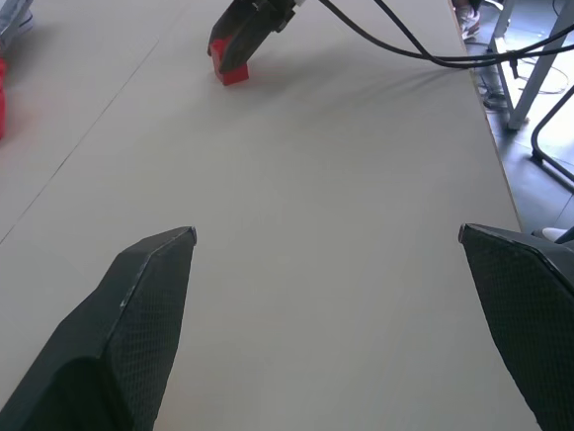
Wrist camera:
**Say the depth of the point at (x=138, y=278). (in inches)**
2.7

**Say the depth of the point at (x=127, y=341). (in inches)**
2.4

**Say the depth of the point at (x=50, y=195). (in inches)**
14.0

